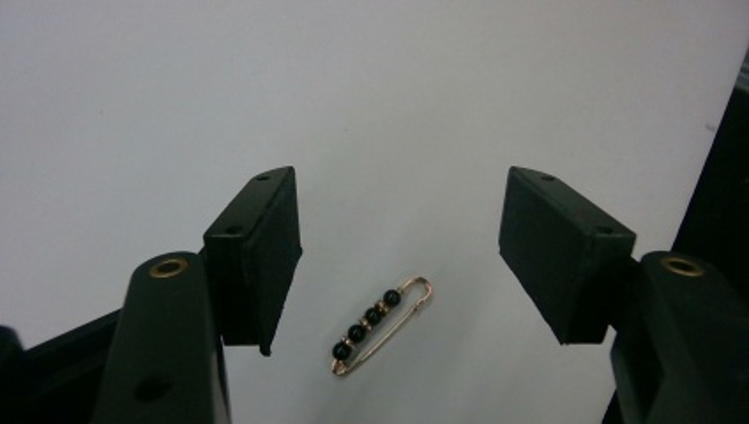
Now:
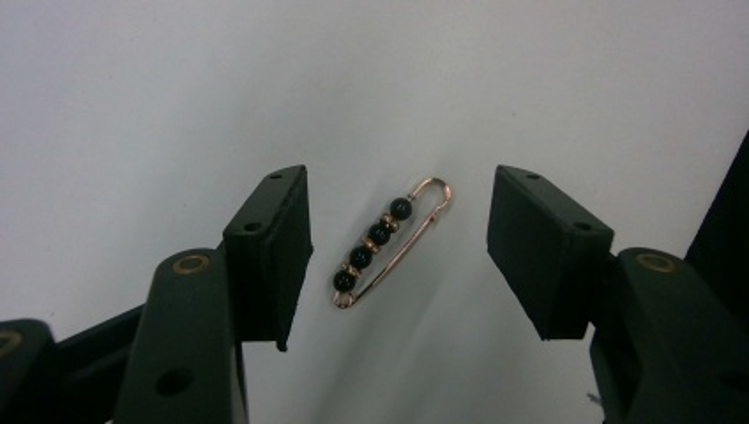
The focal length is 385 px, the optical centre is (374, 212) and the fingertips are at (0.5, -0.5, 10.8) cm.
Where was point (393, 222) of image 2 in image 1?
[385, 307]
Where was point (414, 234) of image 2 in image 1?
[400, 319]
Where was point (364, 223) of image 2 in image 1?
[362, 307]
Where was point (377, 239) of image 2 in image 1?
[371, 319]
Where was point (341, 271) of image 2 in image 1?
[340, 342]
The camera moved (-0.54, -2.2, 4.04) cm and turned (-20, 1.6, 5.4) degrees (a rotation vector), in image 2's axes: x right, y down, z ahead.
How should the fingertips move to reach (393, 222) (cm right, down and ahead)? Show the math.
Same point in image 1: (385, 307)
Lens distortion: small
Corrected for the turn = (385, 307) rotated by (20, -1.6, -5.4) degrees = (376, 170)
Shift in y = 170 - 222 = -52 px
Pixels from centre = 170 - 212 = -42 px
Depth = (focal length × move down - pixels from centre × move ahead) / shift = (385 × (-2.2) - (-42) × 4.04) / (-52) = (-847 - (-169.68)) / (-52) = -677.32 / (-52) = 13.0 cm
Right of the camera = (x - centre x) × depth / focal length = (393 - 374) × 13.0 / 385 = 0.6 cm
Down from the camera = (y - centre y) × depth / focal length = (222 - 212) × 13.0 / 385 = 0.3 cm
Offset = (right, down, depth) - fingertips = (0.6, 0.3, 13.0) - (0.5, -0.5, 10.8) = (0.1, 0.8, 2.2) cm
Between the fingers? no
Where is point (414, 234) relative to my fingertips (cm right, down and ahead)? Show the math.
Same point in image 1: (400, 319)
Lens distortion: small
Corrected for the turn = (400, 319) rotated by (20, -1.6, -5.4) degrees = (392, 180)
Shift in y = 180 - 234 = -54 px
Pixels from centre = 180 - 212 = -32 px
Depth = (focal length × move down - pixels from centre × move ahead) / shift = (385 × (-2.2) - (-32) × 4.04) / (-54) = (-847 - (-129.28)) / (-54) = -717.72 / (-54) = 13.3 cm
Right of the camera = (x - centre x) × depth / focal length = (414 - 374) × 13.3 / 385 = 1.4 cm
Down from the camera = (y - centre y) × depth / focal length = (234 - 212) × 13.3 / 385 = 0.8 cm
Offset = (right, down, depth) - fingertips = (1.4, 0.8, 13.3) - (0.5, -0.5, 10.8) = (0.9, 1.3, 2.5) cm
Between the fingers? no
